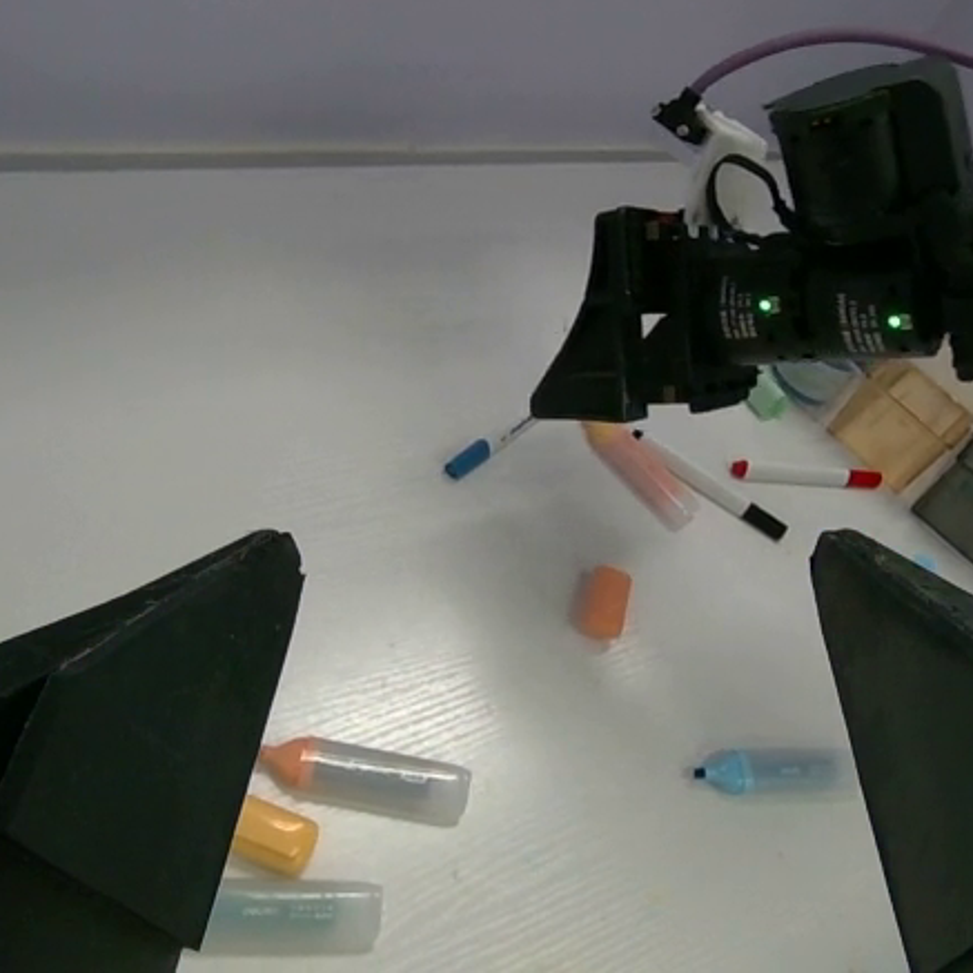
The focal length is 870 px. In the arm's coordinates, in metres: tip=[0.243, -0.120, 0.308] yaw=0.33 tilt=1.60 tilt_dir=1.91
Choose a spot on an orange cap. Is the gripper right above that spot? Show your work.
Orange cap: at (277, 838)
Spot straight below the gripper: (353, 923)
Error right in the picture ≈ -0.038 m
Error up in the picture ≈ 0.028 m
Picture right, in the arm's axes = (cos(yaw), sin(yaw)) = (cos(0.33), sin(0.33)) = (0.946, 0.324)
Picture up, in the arm's axes = (-sin(yaw), cos(yaw)) = (-0.324, 0.946)
Move = error right · picture right + error up · picture up = -0.038 · (0.946, 0.324) + 0.028 · (-0.324, 0.946) = (-0.045, 0.014) m
Target = tip + move = (0.243, -0.120) + (-0.045, 0.014) = (0.198, -0.106) m
Distance to move = √((-0.045)² + 0.014²) = 0.047 m
Lined up (within 0.02 m)? 0.047 ≥ 0.02, so no
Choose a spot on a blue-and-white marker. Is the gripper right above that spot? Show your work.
Blue-and-white marker: at (479, 450)
Spot straight below the gripper: (353, 923)
Error right in the picture ≈ 0.030 m
Error up in the picture ≈ 0.261 m
Picture right, in the arm's axes = (cos(yaw), sin(yaw)) = (cos(0.33), sin(0.33)) = (0.946, 0.324)
Picture up, in the arm's axes = (-sin(yaw), cos(yaw)) = (-0.324, 0.946)
Move = error right · picture right + error up · picture up = 0.030 · (0.946, 0.324) + 0.261 · (-0.324, 0.946) = (-0.056, 0.257) m
Target = tip + move = (0.243, -0.120) + (-0.056, 0.257) = (0.187, 0.137) m
Distance to move = √((-0.056)² + 0.257²) = 0.263 m
Lined up (within 0.02 m)? 0.263 ≥ 0.02, so no
